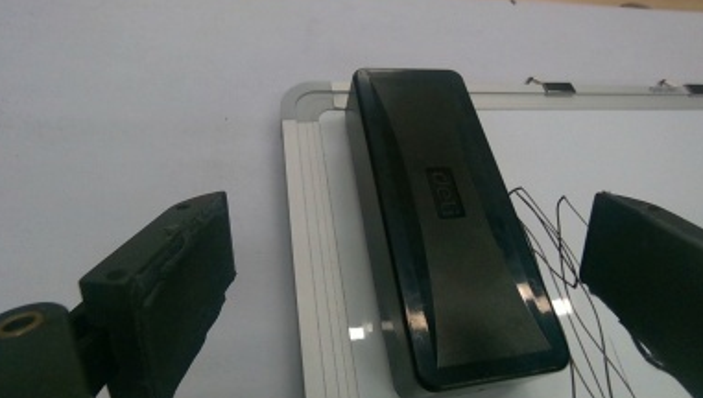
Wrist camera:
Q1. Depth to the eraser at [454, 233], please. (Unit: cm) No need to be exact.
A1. 13 cm

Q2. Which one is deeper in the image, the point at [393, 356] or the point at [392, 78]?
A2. The point at [392, 78]

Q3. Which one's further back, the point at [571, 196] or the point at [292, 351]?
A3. The point at [571, 196]

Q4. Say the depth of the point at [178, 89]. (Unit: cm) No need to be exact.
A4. 20 cm

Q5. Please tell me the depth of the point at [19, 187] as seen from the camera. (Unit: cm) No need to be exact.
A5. 16 cm

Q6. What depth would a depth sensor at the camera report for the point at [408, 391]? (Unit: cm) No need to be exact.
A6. 12 cm

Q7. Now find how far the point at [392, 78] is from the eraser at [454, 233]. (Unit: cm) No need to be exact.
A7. 7 cm

